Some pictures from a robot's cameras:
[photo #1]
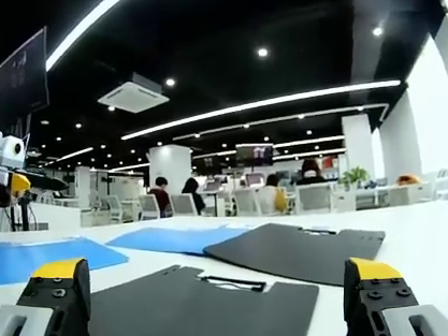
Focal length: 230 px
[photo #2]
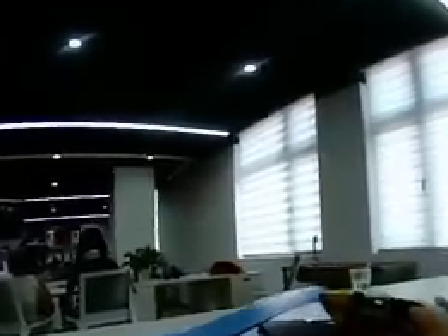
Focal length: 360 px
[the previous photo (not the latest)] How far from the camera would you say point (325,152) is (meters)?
6.37
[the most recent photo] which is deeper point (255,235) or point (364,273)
point (255,235)
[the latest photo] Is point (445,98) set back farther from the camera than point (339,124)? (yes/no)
No.
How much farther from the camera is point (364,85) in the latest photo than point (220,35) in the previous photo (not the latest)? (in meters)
0.70
